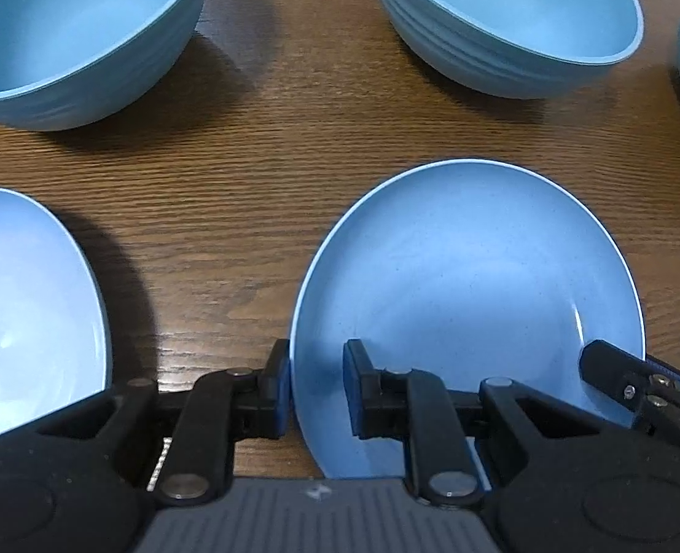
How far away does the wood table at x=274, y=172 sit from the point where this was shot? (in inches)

Roughly 8.2 inches from the viewpoint.

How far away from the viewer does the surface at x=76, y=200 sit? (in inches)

Its depth is about 7.6 inches.

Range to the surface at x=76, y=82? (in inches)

The camera is 5.4 inches from the surface at x=76, y=82.

